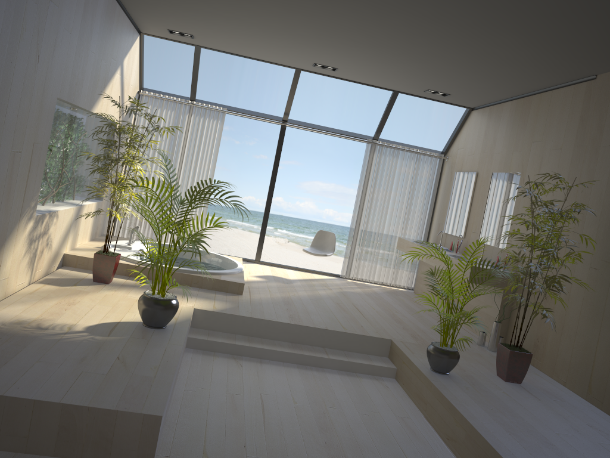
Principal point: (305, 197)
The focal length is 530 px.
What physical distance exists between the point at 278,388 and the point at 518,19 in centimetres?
325

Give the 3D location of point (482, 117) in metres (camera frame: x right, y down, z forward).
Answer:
(2.35, -1.05, 7.00)

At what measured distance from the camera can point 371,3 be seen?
415 centimetres

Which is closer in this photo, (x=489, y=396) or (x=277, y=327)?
(x=489, y=396)

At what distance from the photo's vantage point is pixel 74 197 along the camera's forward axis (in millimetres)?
5389

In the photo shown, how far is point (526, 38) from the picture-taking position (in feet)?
14.0

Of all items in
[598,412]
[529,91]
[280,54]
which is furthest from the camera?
[280,54]

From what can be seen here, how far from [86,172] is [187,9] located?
79.5 inches

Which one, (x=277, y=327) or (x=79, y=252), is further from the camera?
(x=79, y=252)

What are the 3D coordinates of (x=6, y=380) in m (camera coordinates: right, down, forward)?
(-1.50, 0.92, 2.64)

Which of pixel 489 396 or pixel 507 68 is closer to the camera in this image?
pixel 489 396

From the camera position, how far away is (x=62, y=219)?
4.99 meters

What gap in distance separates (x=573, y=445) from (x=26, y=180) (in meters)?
4.12

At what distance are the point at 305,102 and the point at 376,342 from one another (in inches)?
546

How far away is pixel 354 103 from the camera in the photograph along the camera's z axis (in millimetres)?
17968

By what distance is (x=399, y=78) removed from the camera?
6442mm

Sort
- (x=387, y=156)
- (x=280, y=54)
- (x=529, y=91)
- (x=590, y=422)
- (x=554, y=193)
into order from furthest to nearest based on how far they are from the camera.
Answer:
(x=387, y=156)
(x=280, y=54)
(x=529, y=91)
(x=554, y=193)
(x=590, y=422)

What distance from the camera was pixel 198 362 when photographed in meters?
4.10

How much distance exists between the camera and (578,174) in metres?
4.82

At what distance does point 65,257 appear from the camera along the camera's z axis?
524cm

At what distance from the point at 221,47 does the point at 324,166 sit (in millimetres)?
11527

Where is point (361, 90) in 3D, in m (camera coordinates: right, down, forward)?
(1.92, -3.64, 17.96)

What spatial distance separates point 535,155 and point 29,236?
193 inches
